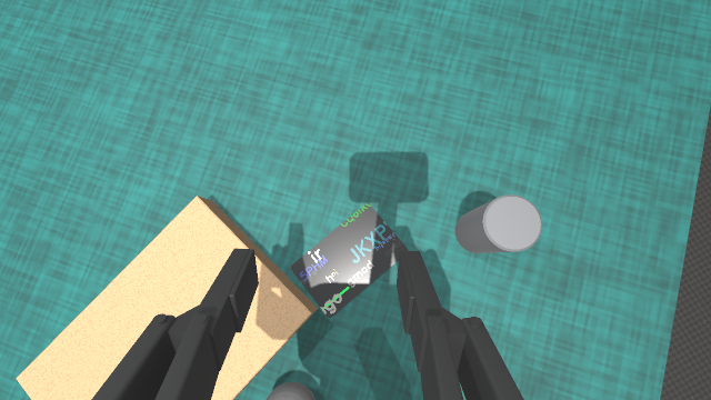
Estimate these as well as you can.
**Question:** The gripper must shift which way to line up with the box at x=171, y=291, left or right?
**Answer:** Left.

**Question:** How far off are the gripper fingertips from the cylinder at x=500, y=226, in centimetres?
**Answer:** 10.6 centimetres.

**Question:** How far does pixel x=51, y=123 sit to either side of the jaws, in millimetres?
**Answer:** 274 millimetres to the left.

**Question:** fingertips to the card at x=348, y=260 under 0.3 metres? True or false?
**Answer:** True.

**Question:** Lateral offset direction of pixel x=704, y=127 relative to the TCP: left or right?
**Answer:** Right.

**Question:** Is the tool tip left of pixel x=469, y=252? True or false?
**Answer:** True.

